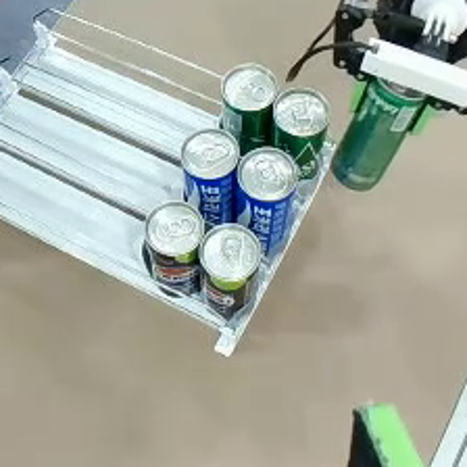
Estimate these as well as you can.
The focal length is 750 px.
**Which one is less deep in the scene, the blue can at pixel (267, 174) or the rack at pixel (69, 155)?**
blue can

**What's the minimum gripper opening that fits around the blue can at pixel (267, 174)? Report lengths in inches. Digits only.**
1.8

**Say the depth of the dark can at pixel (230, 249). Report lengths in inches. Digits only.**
24.5

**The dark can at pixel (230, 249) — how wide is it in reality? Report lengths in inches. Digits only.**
1.7

